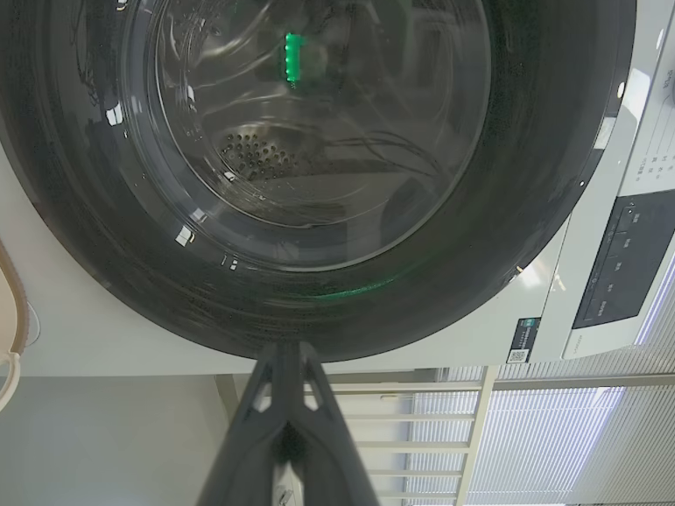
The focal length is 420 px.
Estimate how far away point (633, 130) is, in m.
0.46
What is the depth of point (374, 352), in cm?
47.1
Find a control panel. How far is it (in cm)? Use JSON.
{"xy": [628, 259], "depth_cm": 54.4}
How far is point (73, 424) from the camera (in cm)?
82.6
